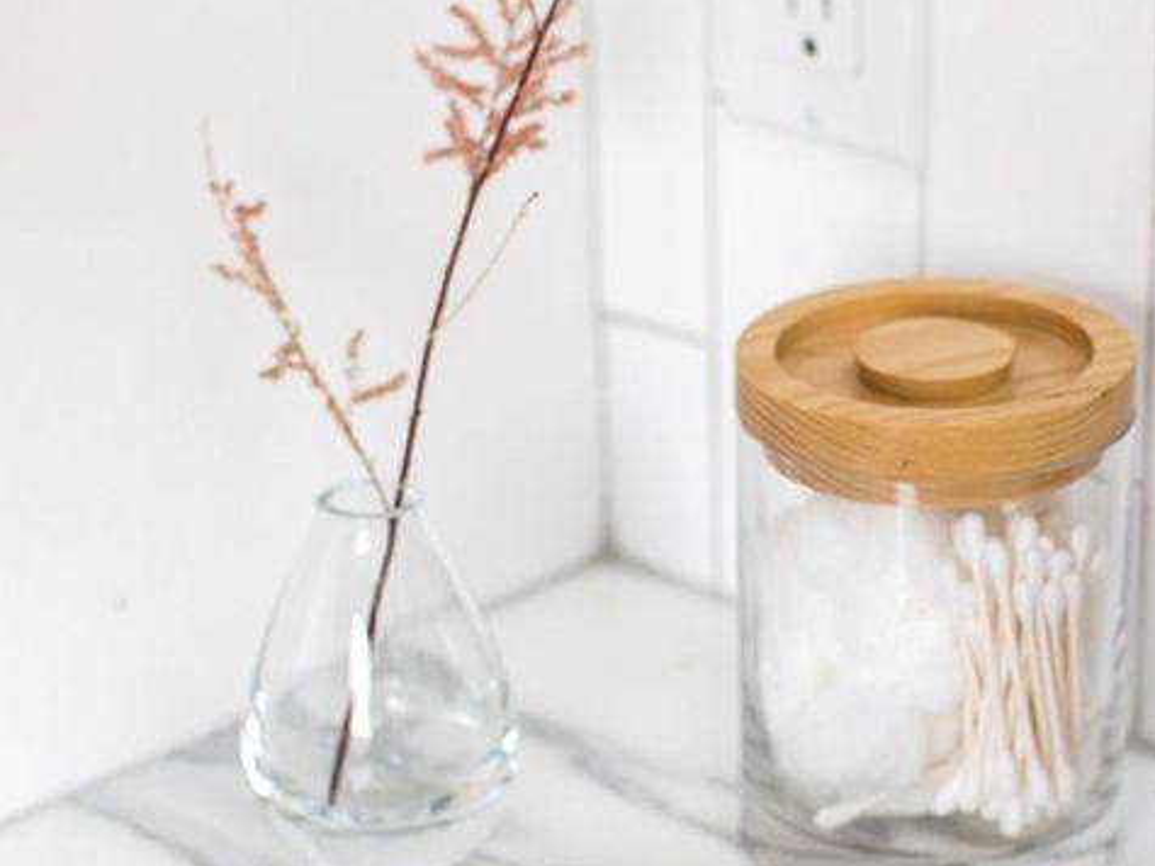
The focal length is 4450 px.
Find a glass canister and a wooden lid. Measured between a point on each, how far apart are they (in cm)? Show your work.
Glass canister: pixel (932, 592), depth ≈ 105.8 cm
Wooden lid: pixel (937, 387), depth ≈ 105.5 cm
Difference in the image plane ≈ 4.8 cm
Depth difference = 105.8 − 105.5 = 0.3 cm
Distance = √(difference in the image plane² + depth difference²) = √(4.8² + 0.3²) = 4.8 cm
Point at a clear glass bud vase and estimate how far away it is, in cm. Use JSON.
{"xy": [378, 701], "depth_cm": 113.1}
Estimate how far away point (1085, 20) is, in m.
1.107
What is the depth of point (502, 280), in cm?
122.3
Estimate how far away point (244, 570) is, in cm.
117.8
